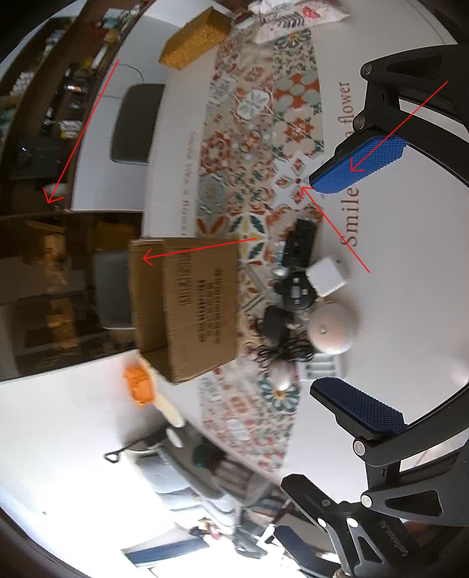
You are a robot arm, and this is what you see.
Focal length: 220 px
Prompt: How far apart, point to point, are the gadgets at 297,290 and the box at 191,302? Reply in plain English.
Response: The box at 191,302 lies at a distance from the gadgets at 297,290 of about 153 mm.

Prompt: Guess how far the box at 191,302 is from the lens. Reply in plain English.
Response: The camera's distance to the box at 191,302 comes out to 321 mm.

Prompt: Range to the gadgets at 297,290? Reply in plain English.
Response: Looking through the camera, the gadgets at 297,290 are about 300 mm away.

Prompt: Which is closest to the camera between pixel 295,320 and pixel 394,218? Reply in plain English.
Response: In the depth comparison of pixel 295,320 and pixel 394,218, the closer one is pixel 394,218.

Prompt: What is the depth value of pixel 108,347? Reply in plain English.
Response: Looking through the camera, pixel 108,347 is about 1133 mm away.

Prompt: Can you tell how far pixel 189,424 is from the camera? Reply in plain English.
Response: Pixel 189,424 lies at roughly 1455 mm from the camera.

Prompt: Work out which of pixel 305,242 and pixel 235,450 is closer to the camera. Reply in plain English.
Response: From the camera's viewpoint, the closer of pixel 305,242 and pixel 235,450 is pixel 305,242.

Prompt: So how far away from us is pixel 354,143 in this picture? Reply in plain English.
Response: In this image, the depth of pixel 354,143 is roughly 68 mm.

